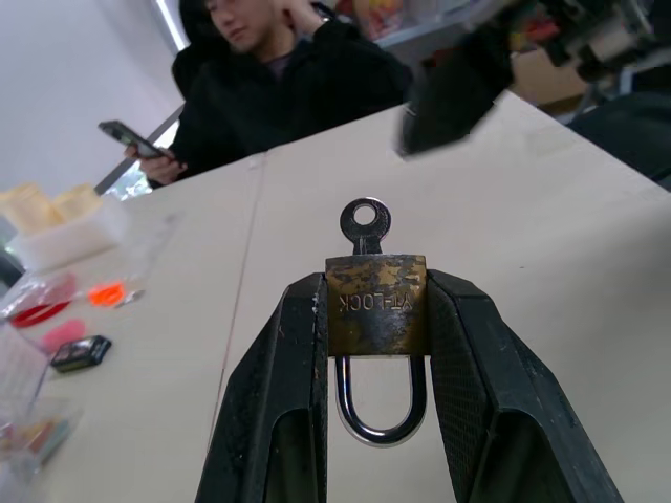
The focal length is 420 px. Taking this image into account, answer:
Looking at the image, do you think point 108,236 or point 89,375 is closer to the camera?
point 89,375

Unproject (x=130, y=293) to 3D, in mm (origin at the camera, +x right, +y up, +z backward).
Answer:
(-224, -44, -449)

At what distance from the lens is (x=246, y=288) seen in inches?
15.43

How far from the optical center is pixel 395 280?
93 mm

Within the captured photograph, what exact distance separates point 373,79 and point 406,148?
2.427 feet

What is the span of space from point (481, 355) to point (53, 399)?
0.386m

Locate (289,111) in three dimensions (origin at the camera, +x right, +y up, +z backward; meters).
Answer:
(-0.101, 0.307, -0.896)

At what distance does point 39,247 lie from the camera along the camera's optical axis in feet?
1.770

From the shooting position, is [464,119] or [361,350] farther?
[464,119]

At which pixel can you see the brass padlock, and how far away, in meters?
(376, 305), 0.092 meters

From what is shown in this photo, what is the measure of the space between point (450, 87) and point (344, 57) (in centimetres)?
75.1

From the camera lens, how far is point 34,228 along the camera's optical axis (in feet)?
1.761

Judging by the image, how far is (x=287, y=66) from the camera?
0.881 metres

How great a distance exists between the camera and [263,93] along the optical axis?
2.937 ft

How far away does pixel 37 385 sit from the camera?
0.339 meters

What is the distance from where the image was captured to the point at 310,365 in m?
0.065

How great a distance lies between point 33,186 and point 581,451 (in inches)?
26.51

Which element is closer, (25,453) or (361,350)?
(361,350)

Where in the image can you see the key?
[365,224]
